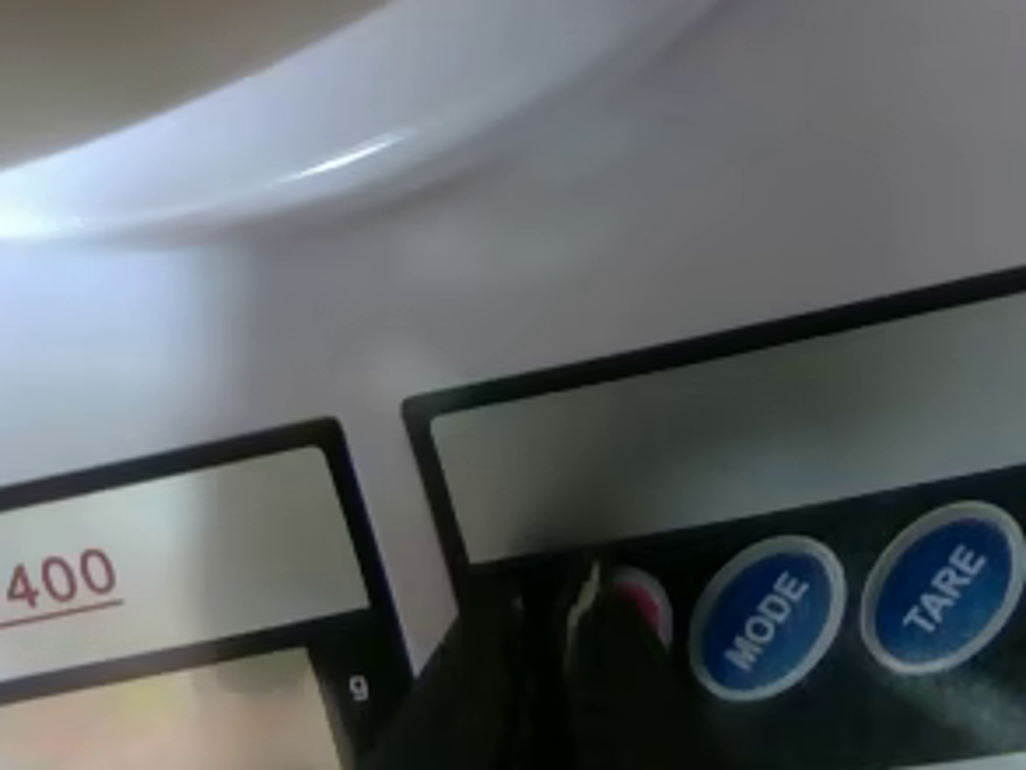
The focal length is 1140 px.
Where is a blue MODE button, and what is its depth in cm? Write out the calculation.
Position in the image: (768, 614)
Edges: (719, 572), (813, 666)
Size in pixels = sqrt((813 - 719)^2 + (666 - 572)^2) = 133 px
Real size: about 1.1 cm
Distance from the camera = focal length * real size / size in pixels = 1140 * 1.1 / 133 = 9.4 cm
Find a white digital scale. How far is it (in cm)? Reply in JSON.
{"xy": [859, 334], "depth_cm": 8.8}
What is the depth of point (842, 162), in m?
0.09
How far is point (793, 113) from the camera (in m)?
0.09
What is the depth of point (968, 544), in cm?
8.9
